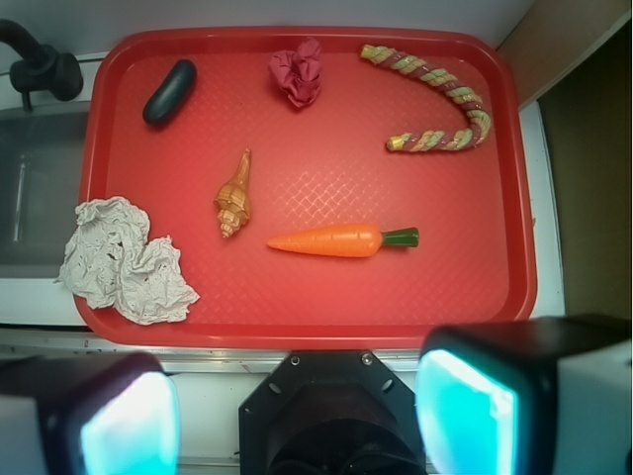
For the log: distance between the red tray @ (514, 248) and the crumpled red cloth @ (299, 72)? 25.4 centimeters.
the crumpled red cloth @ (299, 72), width 4.2 centimeters.
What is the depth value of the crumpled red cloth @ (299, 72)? 28.7 centimeters.
